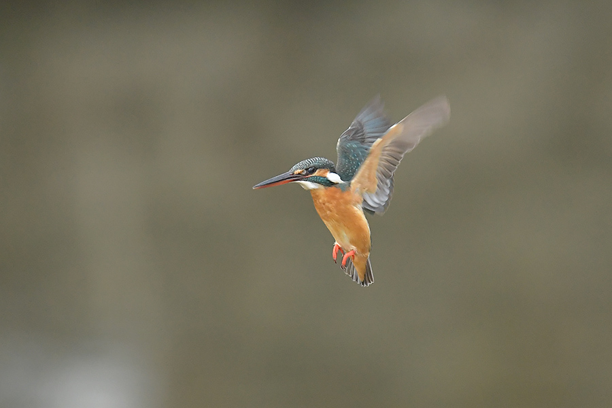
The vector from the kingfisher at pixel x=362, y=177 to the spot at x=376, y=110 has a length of 11 centimetres.
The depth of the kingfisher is 44 centimetres.
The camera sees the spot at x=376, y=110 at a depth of 54 centimetres.
